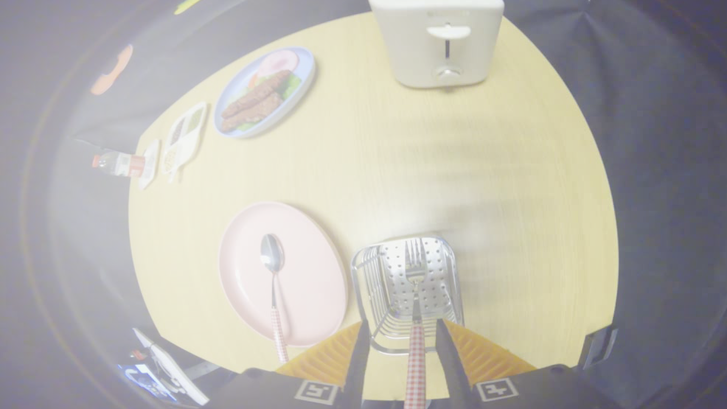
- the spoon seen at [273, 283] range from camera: 28.9 centimetres
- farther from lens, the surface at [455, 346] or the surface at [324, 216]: The surface at [324, 216]
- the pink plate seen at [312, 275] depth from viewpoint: 28.1 centimetres
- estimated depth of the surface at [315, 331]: 26.6 centimetres
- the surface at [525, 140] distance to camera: 23.7 centimetres
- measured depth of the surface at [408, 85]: 26.9 centimetres
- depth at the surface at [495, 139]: 24.8 centimetres
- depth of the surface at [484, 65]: 20.4 centimetres
